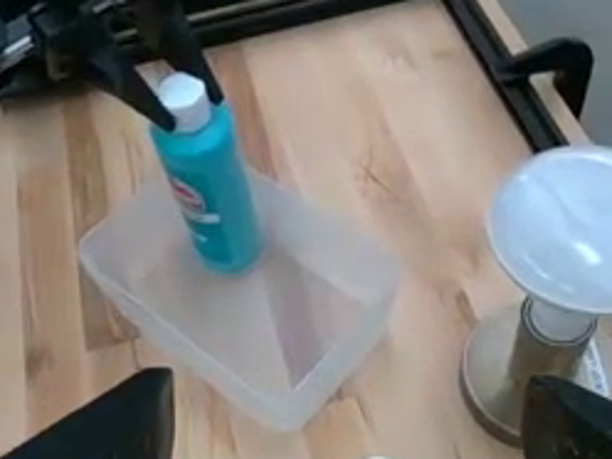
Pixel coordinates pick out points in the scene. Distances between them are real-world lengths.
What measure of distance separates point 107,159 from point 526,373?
0.384m

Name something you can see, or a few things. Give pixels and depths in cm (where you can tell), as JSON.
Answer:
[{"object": "teal bottle", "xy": [203, 186], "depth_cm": 48.4}, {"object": "clear tray", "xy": [282, 324]}]

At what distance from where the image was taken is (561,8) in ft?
6.929

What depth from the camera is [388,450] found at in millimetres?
488

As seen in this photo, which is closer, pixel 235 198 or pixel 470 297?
pixel 235 198

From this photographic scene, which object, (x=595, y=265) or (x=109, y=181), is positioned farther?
(x=109, y=181)

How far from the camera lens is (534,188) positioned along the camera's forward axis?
0.392 meters

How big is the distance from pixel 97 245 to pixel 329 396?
19.5 cm

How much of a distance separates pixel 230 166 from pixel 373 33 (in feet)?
1.015

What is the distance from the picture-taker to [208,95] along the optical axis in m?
0.455

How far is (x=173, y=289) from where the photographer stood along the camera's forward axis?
0.577 metres

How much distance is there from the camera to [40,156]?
26.55 inches

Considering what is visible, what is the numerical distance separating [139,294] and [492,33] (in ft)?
1.214

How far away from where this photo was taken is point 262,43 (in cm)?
74.4

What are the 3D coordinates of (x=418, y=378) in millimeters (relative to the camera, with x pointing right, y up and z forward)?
(72, -97, 517)

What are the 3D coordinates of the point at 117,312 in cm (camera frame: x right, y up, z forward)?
(-13.6, -6.0, 56.9)

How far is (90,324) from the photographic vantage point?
0.565 m

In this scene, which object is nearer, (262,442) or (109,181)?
(262,442)
